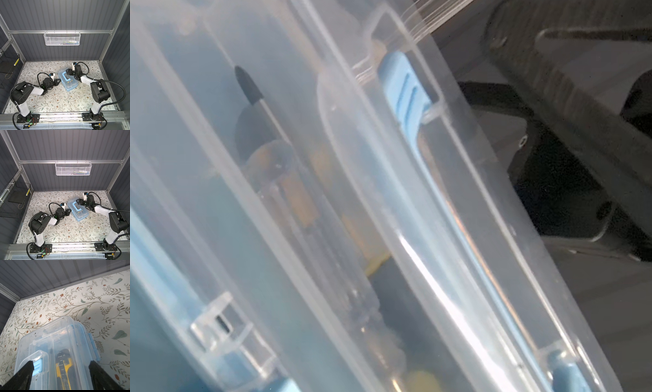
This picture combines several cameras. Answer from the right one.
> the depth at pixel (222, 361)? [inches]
3.4 inches.
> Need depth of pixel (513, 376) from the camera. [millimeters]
98 millimeters.
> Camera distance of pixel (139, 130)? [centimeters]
8.0 centimeters.
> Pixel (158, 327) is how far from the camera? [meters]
0.090 meters.
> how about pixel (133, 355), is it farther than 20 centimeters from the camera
No.
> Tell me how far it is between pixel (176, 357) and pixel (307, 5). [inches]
3.1 inches.
